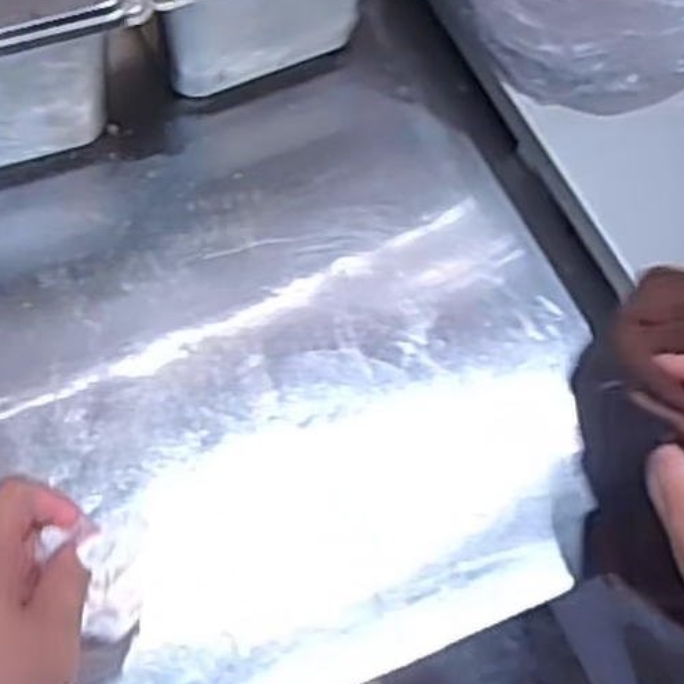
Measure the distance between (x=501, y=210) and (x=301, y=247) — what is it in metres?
0.121

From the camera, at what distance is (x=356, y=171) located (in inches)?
23.72

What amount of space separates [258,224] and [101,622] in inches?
10.13

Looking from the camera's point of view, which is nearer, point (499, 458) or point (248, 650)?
point (248, 650)

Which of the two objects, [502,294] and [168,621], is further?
[502,294]

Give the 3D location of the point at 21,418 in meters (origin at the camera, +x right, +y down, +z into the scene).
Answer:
(-0.170, 0.041, 0.517)

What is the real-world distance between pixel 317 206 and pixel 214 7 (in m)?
0.132

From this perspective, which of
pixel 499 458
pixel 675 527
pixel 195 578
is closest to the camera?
pixel 675 527

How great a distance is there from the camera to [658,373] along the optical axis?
1.617ft

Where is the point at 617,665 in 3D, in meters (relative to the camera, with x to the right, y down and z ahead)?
(0.195, 0.234, 0.834)

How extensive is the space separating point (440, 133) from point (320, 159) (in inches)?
2.99

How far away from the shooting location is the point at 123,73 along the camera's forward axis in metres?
0.599

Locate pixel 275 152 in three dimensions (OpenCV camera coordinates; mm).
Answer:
(-40, -116, 600)

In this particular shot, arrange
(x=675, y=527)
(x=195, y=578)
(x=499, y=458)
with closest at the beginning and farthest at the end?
1. (x=675, y=527)
2. (x=195, y=578)
3. (x=499, y=458)

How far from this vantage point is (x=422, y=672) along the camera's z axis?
1209mm

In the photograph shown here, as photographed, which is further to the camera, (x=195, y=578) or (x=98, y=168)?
(x=98, y=168)

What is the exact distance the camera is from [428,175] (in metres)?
0.607

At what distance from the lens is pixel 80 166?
0.577 meters

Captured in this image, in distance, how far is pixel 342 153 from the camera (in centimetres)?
60.4

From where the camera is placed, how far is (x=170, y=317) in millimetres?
554

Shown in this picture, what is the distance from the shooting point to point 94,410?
528mm

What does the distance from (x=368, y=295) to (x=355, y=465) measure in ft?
0.313

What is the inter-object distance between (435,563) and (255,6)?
311 millimetres
